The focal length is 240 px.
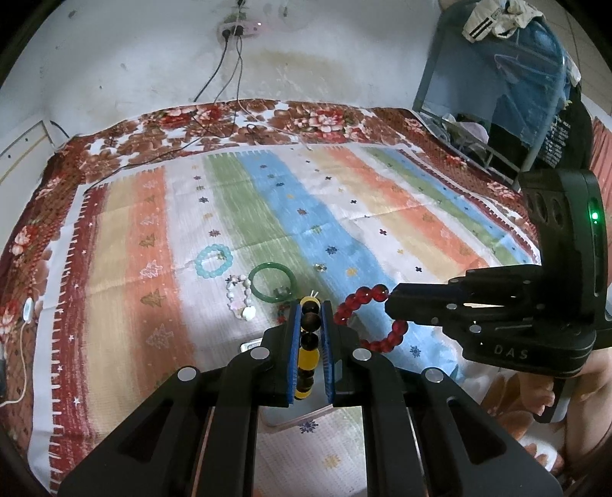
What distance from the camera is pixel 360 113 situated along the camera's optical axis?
102.7 centimetres

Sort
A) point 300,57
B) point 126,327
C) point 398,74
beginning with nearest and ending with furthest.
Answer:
point 126,327, point 300,57, point 398,74

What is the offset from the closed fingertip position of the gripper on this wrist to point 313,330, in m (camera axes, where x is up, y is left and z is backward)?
(-0.004, -0.002, 0.017)

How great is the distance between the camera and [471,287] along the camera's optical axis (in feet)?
0.480

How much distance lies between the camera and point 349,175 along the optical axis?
0.673 metres

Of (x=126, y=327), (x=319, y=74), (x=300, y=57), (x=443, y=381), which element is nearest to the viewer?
(x=443, y=381)

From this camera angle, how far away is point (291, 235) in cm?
45.1

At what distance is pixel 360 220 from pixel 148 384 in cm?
50.4

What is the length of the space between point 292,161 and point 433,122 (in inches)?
47.13

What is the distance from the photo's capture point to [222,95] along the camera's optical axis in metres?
0.846

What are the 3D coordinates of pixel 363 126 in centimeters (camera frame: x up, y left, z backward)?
(62.1, -26.2, -101.5)

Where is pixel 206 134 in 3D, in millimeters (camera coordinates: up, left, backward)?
(439, 383, -731)

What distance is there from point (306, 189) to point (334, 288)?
299mm

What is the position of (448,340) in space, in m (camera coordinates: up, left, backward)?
(-0.147, -0.232, -0.325)

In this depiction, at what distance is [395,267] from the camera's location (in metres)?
0.431

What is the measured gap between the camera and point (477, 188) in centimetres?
84.2

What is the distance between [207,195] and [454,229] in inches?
25.84

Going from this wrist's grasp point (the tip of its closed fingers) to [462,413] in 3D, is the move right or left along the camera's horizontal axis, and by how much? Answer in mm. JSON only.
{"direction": "right", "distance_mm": 46}

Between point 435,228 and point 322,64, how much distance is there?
98.3 cm

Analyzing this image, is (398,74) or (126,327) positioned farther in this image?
(398,74)

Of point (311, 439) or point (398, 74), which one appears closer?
point (311, 439)

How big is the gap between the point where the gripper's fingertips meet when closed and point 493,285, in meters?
0.139

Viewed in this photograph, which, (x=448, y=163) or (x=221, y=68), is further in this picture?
(x=448, y=163)

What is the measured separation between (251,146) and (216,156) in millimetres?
136

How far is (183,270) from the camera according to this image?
347 mm

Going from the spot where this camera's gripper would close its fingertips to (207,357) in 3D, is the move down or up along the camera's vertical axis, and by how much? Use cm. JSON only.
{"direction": "down", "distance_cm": 9.7}

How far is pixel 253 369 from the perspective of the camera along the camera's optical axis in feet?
0.231
